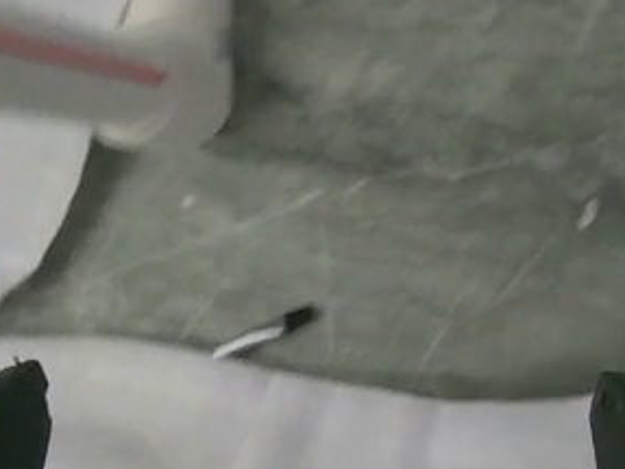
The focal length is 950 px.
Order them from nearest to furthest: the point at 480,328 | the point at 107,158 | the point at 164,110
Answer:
the point at 164,110 → the point at 480,328 → the point at 107,158

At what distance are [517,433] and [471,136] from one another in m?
0.089

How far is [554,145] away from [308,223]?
0.265ft

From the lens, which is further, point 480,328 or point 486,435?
point 480,328

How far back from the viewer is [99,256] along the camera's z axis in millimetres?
329

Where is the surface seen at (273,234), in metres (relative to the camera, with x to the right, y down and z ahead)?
(-0.012, 0.000, 0.308)

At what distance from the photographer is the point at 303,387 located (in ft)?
0.958

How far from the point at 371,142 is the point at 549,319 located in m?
0.077

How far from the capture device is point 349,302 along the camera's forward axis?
30.0cm

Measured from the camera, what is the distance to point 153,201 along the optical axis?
12.65 inches

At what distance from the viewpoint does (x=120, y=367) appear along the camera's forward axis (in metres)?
0.312

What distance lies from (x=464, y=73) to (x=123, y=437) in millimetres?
154

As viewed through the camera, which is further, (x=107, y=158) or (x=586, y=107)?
(x=107, y=158)

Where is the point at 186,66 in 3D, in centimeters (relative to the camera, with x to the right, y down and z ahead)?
(-3.6, -4.7, 27.2)

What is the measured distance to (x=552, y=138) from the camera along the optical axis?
0.278 metres

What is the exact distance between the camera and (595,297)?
275mm

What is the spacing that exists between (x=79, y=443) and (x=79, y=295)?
0.184ft

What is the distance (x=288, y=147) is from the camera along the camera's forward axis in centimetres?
30.5

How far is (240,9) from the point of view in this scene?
0.309 meters

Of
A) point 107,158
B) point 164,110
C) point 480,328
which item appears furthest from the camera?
point 107,158

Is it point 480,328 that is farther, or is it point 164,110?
point 480,328

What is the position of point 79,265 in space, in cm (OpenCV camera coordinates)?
(-8.0, 1.1, 33.1)

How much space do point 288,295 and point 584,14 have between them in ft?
0.410
